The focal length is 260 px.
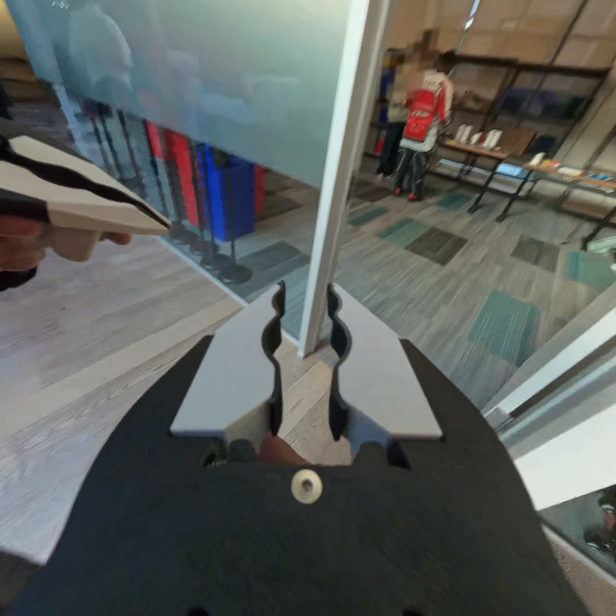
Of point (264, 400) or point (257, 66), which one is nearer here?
point (264, 400)

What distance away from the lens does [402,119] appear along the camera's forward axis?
4.01 m

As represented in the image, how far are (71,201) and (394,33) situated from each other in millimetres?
6321

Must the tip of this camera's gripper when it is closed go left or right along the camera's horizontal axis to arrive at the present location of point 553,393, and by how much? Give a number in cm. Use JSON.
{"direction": "right", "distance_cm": 82.1}

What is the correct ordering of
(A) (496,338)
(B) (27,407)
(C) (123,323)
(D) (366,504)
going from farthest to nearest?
(A) (496,338) > (C) (123,323) > (B) (27,407) > (D) (366,504)

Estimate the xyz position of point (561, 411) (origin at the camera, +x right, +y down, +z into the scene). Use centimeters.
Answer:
(75.5, 30.9, 77.0)

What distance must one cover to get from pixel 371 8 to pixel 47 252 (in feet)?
8.52

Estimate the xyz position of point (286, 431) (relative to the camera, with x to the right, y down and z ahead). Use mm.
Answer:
(-102, 580, 1215)

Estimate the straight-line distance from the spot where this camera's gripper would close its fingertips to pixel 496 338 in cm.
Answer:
224.0

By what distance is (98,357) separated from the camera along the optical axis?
1.39 meters

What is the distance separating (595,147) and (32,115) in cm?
919.3

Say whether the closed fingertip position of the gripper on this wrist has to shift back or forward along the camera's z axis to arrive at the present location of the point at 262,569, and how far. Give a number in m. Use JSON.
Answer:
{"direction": "back", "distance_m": 0.112}

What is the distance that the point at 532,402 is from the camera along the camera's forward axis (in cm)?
95.6

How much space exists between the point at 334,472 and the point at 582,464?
46.77 inches

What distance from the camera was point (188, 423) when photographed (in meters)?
0.07

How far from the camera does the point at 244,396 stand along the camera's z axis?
0.236 ft

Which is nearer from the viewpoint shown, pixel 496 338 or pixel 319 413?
pixel 319 413

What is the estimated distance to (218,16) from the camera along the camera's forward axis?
0.97 m

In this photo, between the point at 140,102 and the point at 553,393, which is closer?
the point at 553,393

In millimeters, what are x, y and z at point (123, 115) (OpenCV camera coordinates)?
(-1616, -1683, 2262)

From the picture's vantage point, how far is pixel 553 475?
85.7 centimetres

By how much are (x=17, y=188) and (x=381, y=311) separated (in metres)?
1.99

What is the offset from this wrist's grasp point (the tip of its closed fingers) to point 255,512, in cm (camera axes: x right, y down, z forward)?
(-0.9, 5.1, -10.6)

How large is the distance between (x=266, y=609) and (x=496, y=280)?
3125 millimetres

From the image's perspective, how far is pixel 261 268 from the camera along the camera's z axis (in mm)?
2205

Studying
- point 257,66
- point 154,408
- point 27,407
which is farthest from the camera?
point 27,407

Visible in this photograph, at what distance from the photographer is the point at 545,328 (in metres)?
2.07
